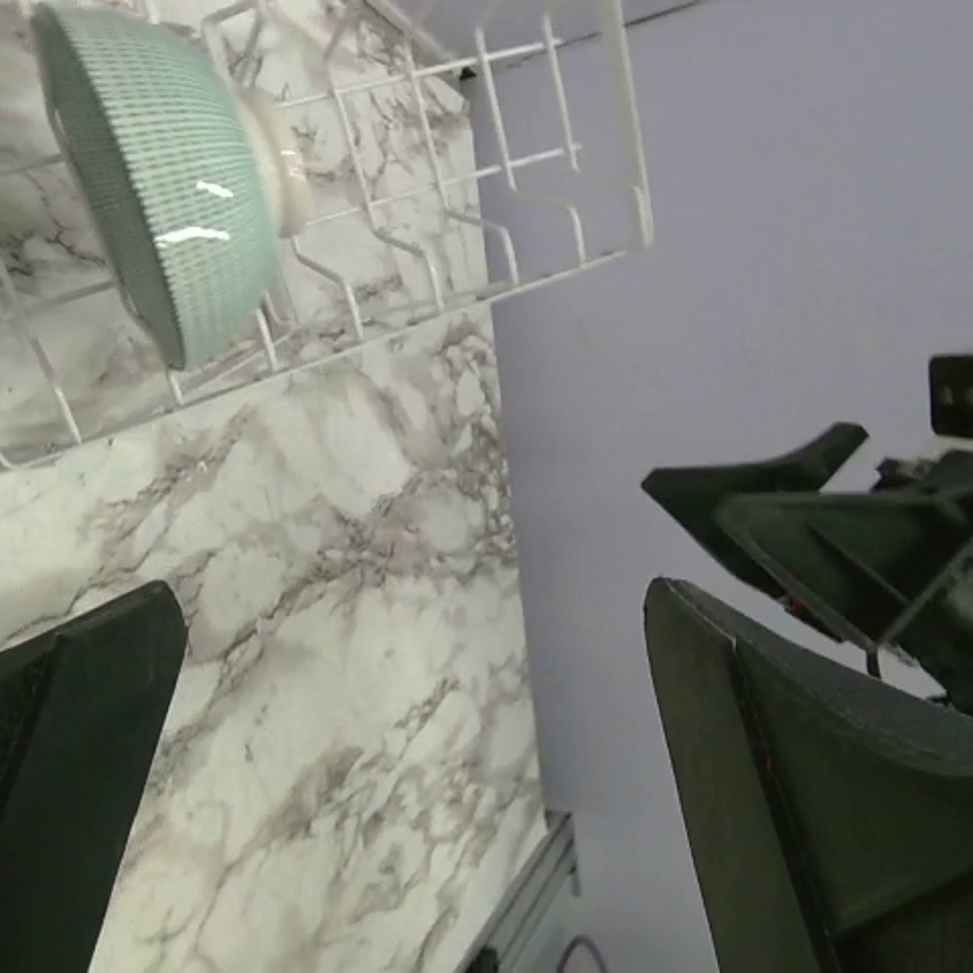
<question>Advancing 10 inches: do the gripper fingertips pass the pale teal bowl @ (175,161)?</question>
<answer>Yes.</answer>
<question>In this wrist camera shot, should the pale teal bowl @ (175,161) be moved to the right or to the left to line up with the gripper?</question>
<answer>right</answer>
